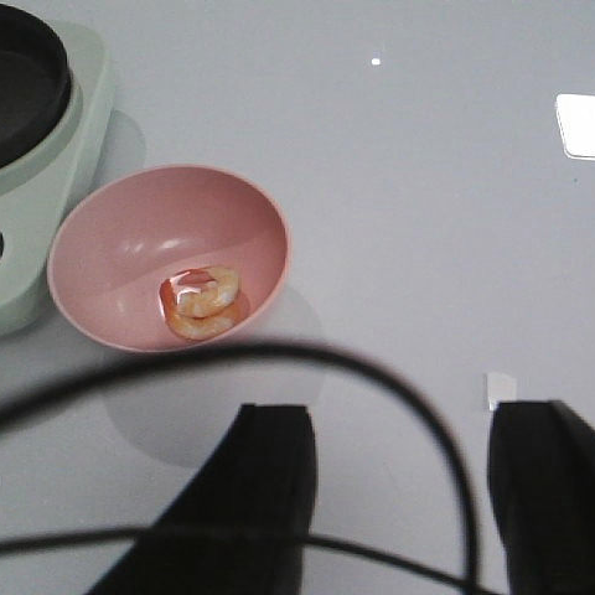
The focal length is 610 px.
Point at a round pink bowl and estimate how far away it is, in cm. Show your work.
Pixel: (160, 222)
Opposite edges: (149, 170), (186, 346)
Size in the image = sqrt((186 - 149)^2 + (346 - 170)^2) = 180 px
True size: about 11.4 cm
Depth = focal length * true size / size in the image = 610 * 11.4 / 180 = 38.6 cm
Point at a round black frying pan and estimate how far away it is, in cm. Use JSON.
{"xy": [34, 74], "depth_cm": 42.7}
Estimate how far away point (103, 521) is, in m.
0.330
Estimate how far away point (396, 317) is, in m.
0.413
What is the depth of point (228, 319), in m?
0.382
